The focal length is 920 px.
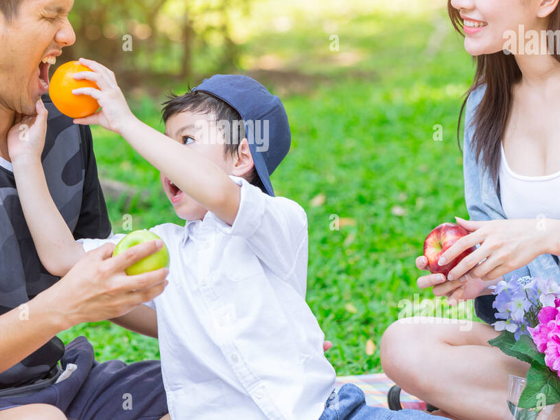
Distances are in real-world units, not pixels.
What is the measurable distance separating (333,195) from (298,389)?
339cm

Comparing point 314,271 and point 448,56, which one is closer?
point 314,271

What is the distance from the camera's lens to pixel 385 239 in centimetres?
538

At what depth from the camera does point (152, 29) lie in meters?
8.36

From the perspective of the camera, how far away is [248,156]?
2818mm

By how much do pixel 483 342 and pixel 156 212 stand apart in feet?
9.20

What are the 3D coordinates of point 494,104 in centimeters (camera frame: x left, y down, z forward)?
(-77, -38, 332)

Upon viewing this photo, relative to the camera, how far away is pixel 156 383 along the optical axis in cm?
310

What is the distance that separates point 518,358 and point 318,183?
3189mm

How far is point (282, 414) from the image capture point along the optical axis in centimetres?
267

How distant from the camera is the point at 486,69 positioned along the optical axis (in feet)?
10.9

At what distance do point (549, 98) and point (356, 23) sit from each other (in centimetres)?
973

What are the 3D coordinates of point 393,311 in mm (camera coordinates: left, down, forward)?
(-557, 498, 4585)

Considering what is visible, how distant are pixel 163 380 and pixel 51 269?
49 centimetres

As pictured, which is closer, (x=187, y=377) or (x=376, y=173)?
(x=187, y=377)

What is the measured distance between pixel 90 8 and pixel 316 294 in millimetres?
4097

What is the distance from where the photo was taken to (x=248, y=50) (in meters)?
10.1

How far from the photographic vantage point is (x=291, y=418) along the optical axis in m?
2.67

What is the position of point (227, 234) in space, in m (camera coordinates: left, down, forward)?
(0.16, 0.07, 2.74)

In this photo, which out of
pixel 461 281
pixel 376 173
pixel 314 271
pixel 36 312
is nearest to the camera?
pixel 36 312

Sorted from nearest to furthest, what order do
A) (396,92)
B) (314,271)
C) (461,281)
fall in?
(461,281) → (314,271) → (396,92)

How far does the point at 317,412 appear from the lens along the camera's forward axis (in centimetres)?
275
